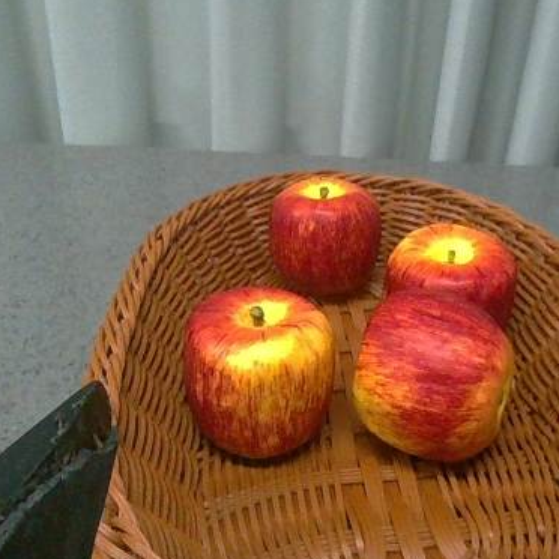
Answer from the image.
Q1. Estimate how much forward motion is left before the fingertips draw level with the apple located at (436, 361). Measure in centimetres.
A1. 10.9

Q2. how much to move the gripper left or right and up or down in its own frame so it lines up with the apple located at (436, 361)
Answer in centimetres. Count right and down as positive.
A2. 4.6, 8.2

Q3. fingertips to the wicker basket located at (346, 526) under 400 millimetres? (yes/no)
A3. Yes

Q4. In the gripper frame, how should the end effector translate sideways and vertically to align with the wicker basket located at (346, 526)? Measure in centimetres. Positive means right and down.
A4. 1.1, 14.1

